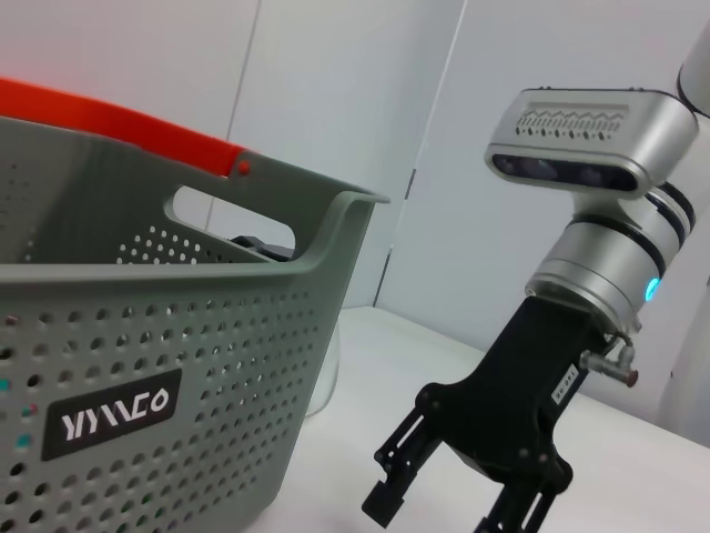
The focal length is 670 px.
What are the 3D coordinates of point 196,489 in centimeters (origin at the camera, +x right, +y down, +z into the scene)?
(-6.8, 9.8, 30.5)

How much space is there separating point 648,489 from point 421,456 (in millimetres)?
343

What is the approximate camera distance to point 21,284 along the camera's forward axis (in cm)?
18.9

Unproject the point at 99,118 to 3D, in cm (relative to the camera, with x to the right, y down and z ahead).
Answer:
(-17.4, -10.7, 47.8)

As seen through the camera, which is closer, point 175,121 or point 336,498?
point 336,498

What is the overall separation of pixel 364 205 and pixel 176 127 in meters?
0.20

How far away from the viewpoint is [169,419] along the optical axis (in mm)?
270

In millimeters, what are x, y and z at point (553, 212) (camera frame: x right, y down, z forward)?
(263, -75, 870)

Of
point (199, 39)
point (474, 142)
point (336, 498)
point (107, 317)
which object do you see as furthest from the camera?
point (474, 142)

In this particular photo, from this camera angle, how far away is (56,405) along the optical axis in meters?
0.22

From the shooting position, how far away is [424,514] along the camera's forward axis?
0.45 m

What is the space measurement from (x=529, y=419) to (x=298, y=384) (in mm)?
119

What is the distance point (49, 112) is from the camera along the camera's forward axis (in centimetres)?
45.5

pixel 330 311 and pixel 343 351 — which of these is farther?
pixel 343 351

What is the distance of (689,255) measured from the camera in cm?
80.4

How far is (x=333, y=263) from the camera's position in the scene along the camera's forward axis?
1.117 feet

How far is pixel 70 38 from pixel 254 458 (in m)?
0.31

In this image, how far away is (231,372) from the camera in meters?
0.30

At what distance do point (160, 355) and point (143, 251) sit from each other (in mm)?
246

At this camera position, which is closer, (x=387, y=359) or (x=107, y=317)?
(x=107, y=317)

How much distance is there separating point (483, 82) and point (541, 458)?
2.219 feet

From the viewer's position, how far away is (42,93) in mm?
448

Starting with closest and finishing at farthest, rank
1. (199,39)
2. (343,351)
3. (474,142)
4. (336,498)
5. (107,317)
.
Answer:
(107,317), (336,498), (199,39), (343,351), (474,142)
